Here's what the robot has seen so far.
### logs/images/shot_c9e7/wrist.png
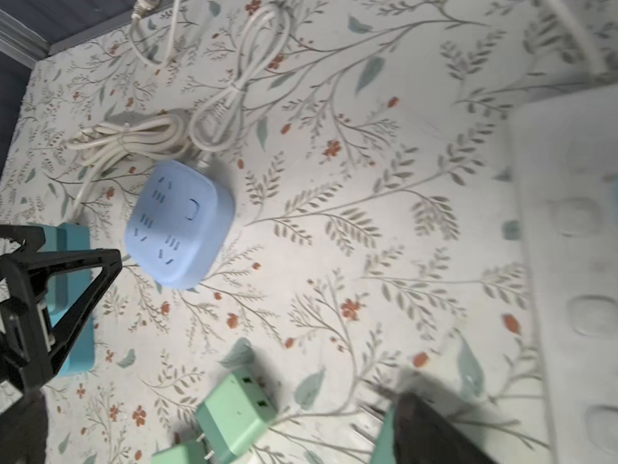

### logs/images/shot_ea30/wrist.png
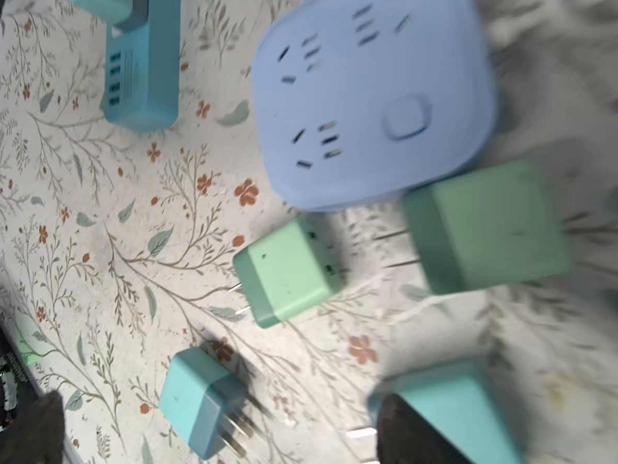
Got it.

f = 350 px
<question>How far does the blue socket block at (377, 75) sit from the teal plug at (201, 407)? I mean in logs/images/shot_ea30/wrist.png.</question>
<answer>Approx. 18.7 cm.</answer>
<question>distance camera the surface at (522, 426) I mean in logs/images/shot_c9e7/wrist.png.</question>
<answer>Approx. 21.8 cm.</answer>
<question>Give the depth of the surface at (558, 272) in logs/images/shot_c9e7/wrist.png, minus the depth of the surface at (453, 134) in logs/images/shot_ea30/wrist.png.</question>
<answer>4.7 cm.</answer>
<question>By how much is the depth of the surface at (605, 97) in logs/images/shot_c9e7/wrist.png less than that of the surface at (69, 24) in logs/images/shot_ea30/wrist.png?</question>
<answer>9.6 cm.</answer>
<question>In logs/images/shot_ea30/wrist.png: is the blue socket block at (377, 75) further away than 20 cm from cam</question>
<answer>Nope.</answer>
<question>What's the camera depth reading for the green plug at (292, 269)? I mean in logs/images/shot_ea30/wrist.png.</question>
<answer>Approx. 18.0 cm.</answer>
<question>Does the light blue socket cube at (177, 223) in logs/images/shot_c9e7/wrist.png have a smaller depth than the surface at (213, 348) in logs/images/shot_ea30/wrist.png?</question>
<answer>Nope.</answer>
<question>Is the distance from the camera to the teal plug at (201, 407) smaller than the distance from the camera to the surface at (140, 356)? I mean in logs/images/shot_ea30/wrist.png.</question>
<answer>Yep.</answer>
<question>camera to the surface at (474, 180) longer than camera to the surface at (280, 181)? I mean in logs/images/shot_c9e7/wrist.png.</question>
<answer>Nope.</answer>
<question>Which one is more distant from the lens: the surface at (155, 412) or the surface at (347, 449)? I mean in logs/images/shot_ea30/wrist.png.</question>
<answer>The surface at (155, 412).</answer>
